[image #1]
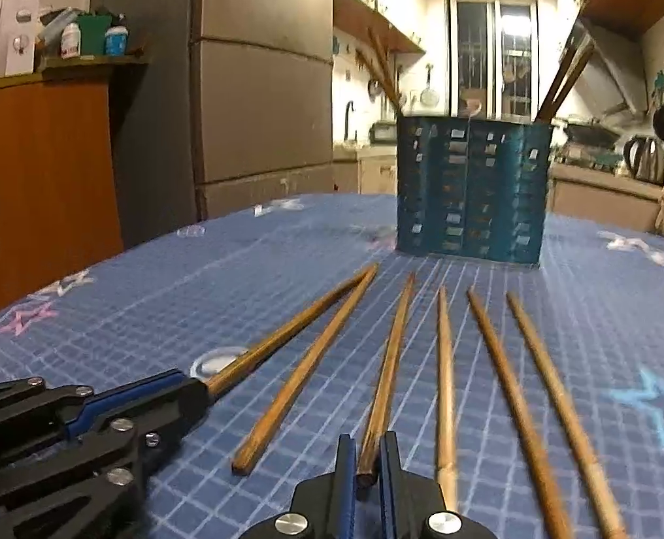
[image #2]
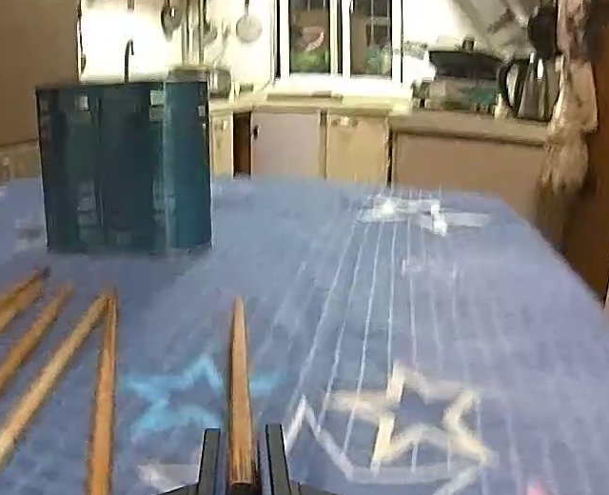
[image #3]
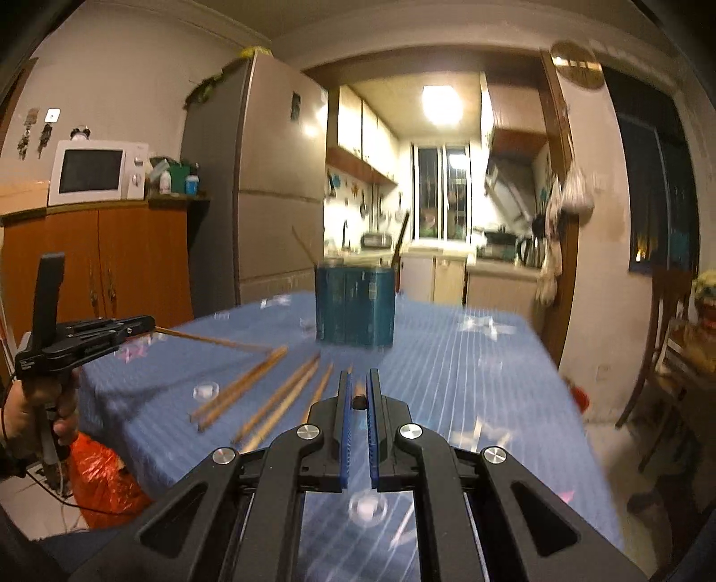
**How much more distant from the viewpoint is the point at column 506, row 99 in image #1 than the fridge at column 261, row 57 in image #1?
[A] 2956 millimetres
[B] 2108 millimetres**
[B]

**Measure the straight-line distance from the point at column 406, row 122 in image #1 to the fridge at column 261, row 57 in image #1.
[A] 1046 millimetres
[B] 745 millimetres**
[B]

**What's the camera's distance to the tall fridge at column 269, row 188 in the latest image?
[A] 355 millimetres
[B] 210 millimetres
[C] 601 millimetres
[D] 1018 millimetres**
[D]

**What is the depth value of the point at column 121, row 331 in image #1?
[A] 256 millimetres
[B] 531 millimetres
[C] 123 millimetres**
[A]

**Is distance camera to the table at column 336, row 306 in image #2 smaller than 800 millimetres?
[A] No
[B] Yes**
[B]

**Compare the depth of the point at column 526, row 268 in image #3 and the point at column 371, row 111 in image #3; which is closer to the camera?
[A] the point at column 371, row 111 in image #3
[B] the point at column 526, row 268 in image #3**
[B]

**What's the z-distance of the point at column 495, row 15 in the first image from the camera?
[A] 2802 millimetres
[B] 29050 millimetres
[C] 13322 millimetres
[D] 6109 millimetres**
[A]

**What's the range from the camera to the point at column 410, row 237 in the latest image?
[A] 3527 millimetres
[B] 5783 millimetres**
[A]

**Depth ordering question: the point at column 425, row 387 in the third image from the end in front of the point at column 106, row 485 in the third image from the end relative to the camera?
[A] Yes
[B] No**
[B]

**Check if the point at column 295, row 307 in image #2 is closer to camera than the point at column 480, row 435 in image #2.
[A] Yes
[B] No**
[B]

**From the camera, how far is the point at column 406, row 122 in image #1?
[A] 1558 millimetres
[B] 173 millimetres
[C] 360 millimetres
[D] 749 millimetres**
[C]

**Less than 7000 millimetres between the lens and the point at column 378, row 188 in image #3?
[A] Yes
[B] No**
[A]

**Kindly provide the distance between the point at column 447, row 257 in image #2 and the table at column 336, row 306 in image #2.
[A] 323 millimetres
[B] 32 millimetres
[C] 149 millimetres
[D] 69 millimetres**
[C]

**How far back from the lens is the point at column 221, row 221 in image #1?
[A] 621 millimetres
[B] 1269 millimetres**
[A]

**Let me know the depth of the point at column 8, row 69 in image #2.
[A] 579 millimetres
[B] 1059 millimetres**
[B]

